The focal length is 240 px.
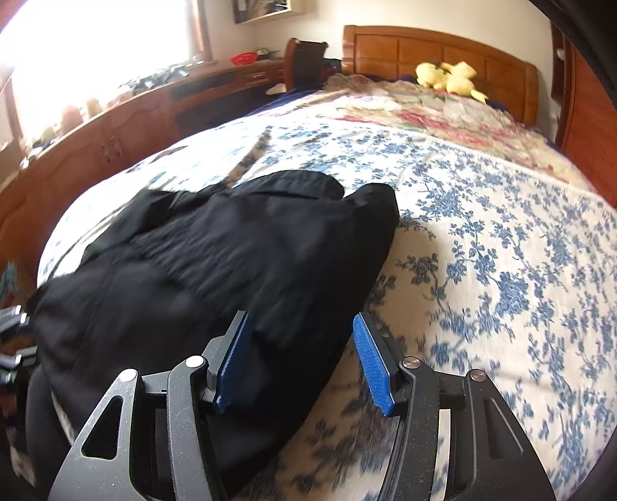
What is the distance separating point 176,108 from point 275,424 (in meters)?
1.35

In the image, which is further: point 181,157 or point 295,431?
point 181,157

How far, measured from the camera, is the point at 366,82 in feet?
3.66

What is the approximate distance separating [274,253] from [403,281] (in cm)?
13.1

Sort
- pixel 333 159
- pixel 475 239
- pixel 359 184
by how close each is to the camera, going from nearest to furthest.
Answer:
pixel 475 239 → pixel 359 184 → pixel 333 159

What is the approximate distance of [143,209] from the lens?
185 millimetres

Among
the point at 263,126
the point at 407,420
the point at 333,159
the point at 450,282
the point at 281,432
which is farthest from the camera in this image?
the point at 263,126

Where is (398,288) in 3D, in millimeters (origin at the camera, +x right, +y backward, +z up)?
(91, -209, -31)

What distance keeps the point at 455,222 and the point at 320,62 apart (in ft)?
4.72

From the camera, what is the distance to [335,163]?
0.41 metres

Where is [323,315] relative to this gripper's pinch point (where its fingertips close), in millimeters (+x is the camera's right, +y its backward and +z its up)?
(13, -17, -1)

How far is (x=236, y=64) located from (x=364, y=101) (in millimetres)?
1193

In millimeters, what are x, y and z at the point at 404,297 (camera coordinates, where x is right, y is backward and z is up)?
(94, -201, -38)

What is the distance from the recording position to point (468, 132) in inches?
23.98

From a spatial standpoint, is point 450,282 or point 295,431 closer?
point 295,431

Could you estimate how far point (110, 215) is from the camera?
1.180 feet

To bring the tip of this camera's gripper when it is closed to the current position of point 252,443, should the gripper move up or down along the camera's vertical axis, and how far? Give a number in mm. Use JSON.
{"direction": "down", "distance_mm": 70}

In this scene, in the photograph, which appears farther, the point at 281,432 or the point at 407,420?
the point at 281,432

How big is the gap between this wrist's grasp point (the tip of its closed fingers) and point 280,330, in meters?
0.01

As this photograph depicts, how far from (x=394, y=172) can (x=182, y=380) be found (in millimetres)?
408

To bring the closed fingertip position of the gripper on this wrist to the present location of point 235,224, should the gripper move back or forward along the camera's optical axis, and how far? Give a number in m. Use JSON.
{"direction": "forward", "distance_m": 0.047}

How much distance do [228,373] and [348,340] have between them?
12.2cm

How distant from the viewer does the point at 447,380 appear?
6.5cm

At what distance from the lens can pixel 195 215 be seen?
0.613 feet

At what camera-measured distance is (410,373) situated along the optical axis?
67 millimetres

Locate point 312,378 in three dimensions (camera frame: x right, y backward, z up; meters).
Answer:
(0.006, -0.131, -0.075)

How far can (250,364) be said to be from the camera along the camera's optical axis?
0.12m
